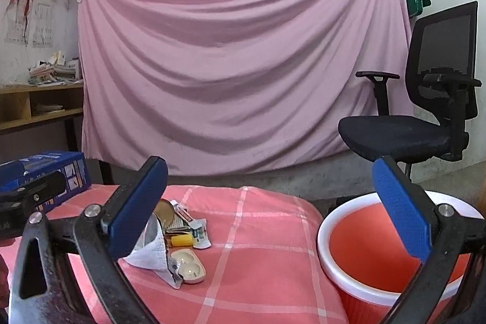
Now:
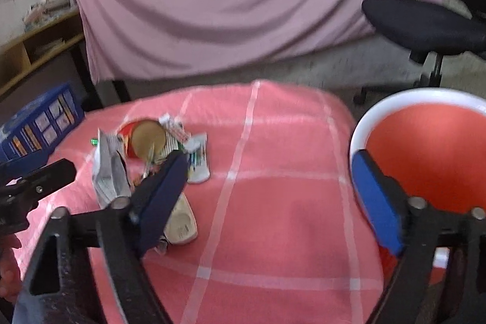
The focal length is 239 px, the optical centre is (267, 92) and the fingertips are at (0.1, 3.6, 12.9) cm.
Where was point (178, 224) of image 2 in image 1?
[188, 269]
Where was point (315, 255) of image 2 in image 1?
[293, 294]
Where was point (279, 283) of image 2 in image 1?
[266, 309]
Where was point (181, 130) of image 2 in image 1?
[186, 213]
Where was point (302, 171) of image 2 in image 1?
[282, 246]
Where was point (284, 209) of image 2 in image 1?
[269, 267]
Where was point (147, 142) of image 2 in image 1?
[160, 217]
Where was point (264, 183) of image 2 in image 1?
[253, 251]
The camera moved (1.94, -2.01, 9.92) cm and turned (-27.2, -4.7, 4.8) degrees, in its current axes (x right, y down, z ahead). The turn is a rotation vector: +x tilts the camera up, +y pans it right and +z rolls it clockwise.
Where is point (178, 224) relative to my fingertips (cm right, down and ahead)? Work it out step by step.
Match in image 1: (188, 269)
Lens distortion: too large to triangulate
Depth ≈ 15.4 cm
Right of the camera ≈ -6.8 cm
Down from the camera ≈ 10.2 cm
From the fingertips = (right, down, depth) − fingertips = (-6.8, 10.2, 15.4) − (0.1, 3.6, 12.9) = (-6.9, 6.6, 2.5) cm
Would closing now pinch that exact spot? no
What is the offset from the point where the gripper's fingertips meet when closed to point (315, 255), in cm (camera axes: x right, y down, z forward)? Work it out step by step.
Match in image 1: (293, 294)
Lens distortion: too large to triangulate
Depth ≈ 13.5 cm
Right of the camera ≈ 3.3 cm
Down from the camera ≈ 11.4 cm
From the fingertips = (right, down, depth) − fingertips = (3.3, 11.4, 13.5) − (0.1, 3.6, 12.9) = (3.2, 7.8, 0.6) cm
Would closing now pinch that exact spot? no
